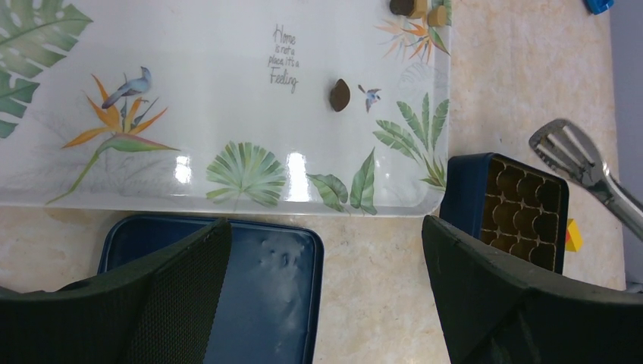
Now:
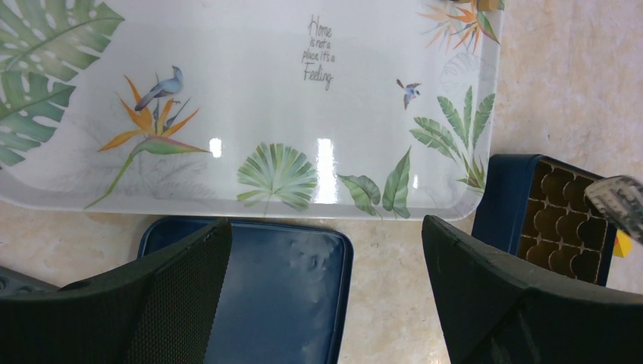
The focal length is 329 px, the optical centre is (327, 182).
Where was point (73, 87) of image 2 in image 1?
[37, 84]
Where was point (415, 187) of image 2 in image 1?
[380, 186]
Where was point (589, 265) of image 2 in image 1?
[546, 257]
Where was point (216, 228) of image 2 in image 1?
on the gripper
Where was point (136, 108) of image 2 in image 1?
[103, 106]
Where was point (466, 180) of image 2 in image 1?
[428, 179]
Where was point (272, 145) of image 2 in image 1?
[241, 144]
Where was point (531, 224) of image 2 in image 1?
[490, 219]
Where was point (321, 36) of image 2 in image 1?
[286, 43]
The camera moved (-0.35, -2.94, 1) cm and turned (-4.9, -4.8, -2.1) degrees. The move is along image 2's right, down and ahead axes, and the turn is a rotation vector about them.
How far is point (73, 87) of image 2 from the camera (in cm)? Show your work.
Same point in image 1: (37, 84)
Lens distortion: small
Without the rotation = (37, 84) rotated by (4.9, 4.8, 2.1) degrees = (79, 50)
Disparity in y = 50 − 87 = -37 px
Pixels from centre = 50 − 182 = -132 px
Depth = (focal length × move down − pixels from centre × move ahead) / disparity = (329 × (-2.94) − (-132) × 1) / (-37) = (-967.26 − (-132)) / (-37) = -835.26 / (-37) = 22.6 cm
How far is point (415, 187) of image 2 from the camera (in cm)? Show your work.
Same point in image 1: (380, 186)
Lens distortion: small
Without the rotation = (380, 186) rotated by (4.9, 4.8, 2.1) degrees = (409, 160)
Disparity in y = 160 − 187 = -27 px
Pixels from centre = 160 − 182 = -22 px
Depth = (focal length × move down − pixels from centre × move ahead) / disparity = (329 × (-2.94) − (-22) × 1) / (-27) = (-967.26 − (-22)) / (-27) = -945.26 / (-27) = 35.0 cm
